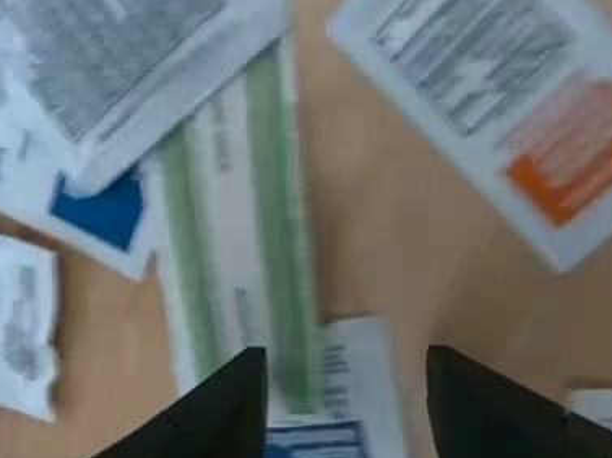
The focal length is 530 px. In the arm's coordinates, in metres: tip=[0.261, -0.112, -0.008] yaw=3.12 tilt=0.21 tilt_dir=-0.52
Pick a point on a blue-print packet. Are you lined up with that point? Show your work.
Blue-print packet: at (331, 444)
Spot straight below the gripper: (352, 370)
Offset right in the picture ~ -0.005 m
Offset up in the picture ~ -0.018 m
Picture right, in the arm's axes = (cos(yaw), sin(yaw)) = (cos(3.12), sin(3.12)) = (-1.000, 0.022)
Picture up, in the arm's axes = (-sin(yaw), cos(yaw)) = (-0.022, -1.000)
Move = offset right * picture right + offset up * picture up = -0.005 * (-1.000, 0.022) + (-0.018) * (-0.022, -1.000) = (0.005, 0.018) m
New position = tip + move = (0.261, -0.112) + (0.005, 0.018) = (0.266, -0.094) m
Length of the move = sqrt(0.005**2 + 0.018**2) = 0.019 m
Lined up (within 0.02 m)? 0.019 < 0.02, so yes
